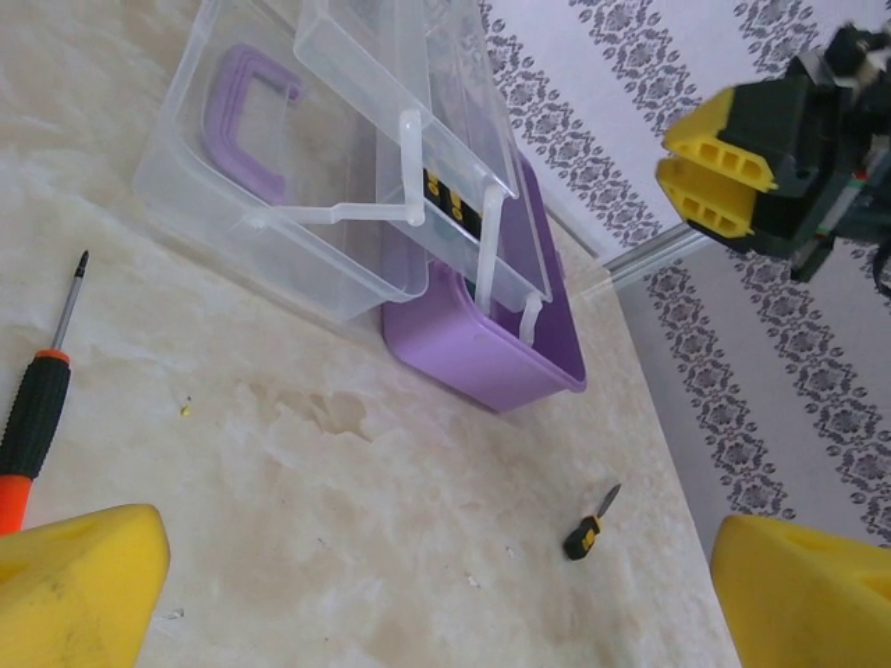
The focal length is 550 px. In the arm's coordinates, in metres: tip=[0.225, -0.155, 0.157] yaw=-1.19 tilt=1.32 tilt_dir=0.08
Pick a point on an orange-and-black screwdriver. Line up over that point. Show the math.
Orange-and-black screwdriver: pixel (35, 414)
Going straight down, the gripper lands at: (70, 656)
Gap right in the image: about -0.043 m
Gap up in the image: about 0.061 m
Image right, in the arm's axes = (cos(yaw), sin(yaw)) = (cos(-1.19), sin(-1.19)) = (0.372, -0.928)
Image up, in the arm's axes = (-sin(yaw), cos(yaw)) = (0.928, 0.372)
Move = gap right * image right + gap up * image up = -0.043 * (0.372, -0.928) + 0.061 * (0.928, 0.372) = (0.041, 0.063) m
Target = tip + move = (0.225, -0.155) + (0.041, 0.063) = (0.266, -0.092) m
Length of the move = sqrt(0.041^2 + 0.063^2) = 0.075 m
Lined up to begin with (within 0.02 m)? 0.075 >= 0.02, so no
